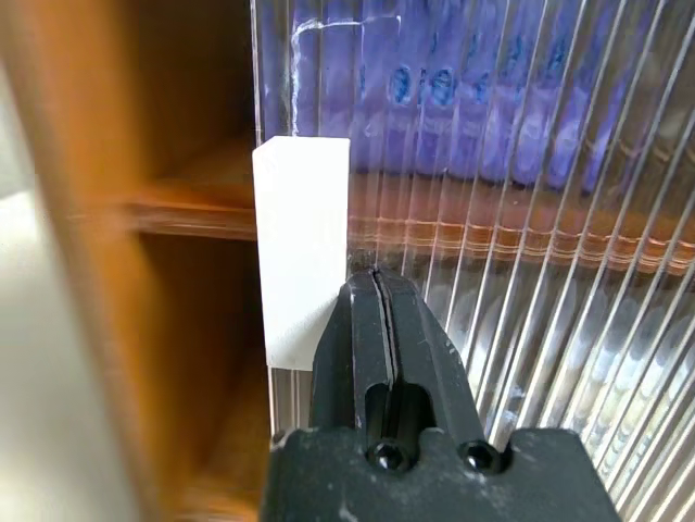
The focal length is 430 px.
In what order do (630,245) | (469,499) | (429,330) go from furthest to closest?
(630,245) > (429,330) > (469,499)

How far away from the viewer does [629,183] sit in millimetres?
107

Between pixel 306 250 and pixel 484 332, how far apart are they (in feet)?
0.197

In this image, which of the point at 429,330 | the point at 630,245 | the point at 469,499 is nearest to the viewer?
the point at 469,499

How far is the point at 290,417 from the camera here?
0.403ft

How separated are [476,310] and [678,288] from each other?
5.3 cm

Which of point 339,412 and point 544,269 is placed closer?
point 339,412

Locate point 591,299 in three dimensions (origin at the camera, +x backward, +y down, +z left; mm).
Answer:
(-120, 11, -68)

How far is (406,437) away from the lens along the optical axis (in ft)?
0.234

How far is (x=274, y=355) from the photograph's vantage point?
108 millimetres

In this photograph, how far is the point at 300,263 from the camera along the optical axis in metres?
0.098

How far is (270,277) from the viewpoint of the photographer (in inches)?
3.91

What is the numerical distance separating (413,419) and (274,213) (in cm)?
5.1

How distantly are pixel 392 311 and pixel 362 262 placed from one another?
3.5cm

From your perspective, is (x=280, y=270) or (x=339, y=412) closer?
(x=339, y=412)

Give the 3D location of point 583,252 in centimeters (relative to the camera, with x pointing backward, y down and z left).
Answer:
(-11.3, -0.2, -6.3)

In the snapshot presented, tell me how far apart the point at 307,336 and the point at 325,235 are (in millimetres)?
26

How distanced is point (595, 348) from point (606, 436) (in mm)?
32

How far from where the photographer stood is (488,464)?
0.061 meters

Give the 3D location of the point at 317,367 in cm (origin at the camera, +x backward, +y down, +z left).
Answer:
(-7.4, 1.8, 0.5)

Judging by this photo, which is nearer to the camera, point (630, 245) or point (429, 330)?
point (429, 330)

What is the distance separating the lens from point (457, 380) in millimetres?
71

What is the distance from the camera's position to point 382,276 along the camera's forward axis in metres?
0.101
